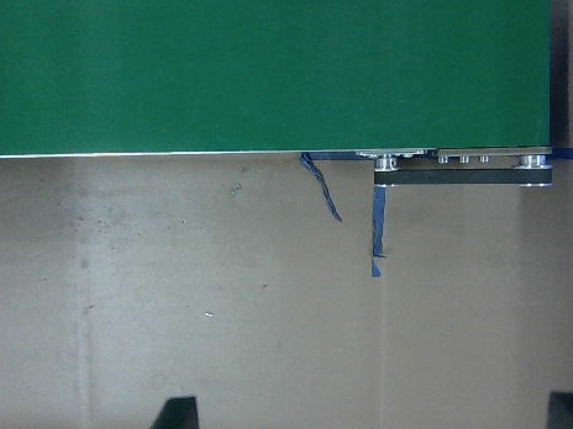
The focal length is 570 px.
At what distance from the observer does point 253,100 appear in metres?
0.40

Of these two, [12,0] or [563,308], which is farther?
[563,308]

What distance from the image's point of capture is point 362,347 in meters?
0.48

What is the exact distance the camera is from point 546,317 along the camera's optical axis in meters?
0.46

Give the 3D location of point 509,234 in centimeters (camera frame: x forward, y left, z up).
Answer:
(45.8, -18.3, -1.7)

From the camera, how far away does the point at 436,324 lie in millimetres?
471

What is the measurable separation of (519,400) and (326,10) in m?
0.35

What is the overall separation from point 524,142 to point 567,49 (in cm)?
11.7

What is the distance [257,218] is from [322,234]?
5.6cm

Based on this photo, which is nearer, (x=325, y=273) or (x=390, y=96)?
(x=390, y=96)

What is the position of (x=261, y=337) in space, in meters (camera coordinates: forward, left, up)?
(0.486, 0.021, -0.103)

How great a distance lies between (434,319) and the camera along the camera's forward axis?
471 millimetres

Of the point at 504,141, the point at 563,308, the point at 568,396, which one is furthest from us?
the point at 563,308

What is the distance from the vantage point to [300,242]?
47.4 cm

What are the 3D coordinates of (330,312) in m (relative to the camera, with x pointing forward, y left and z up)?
(0.479, -0.037, -0.082)

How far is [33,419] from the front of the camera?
51.2 centimetres

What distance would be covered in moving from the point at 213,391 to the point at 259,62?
0.913 feet

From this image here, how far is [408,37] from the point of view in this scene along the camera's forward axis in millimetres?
383

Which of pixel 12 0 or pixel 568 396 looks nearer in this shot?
pixel 568 396

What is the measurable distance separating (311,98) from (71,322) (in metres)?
0.28

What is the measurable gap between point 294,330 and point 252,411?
0.258 feet

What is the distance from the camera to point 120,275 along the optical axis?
0.49 metres

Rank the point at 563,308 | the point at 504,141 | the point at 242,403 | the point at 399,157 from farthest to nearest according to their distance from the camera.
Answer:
the point at 242,403
the point at 563,308
the point at 399,157
the point at 504,141
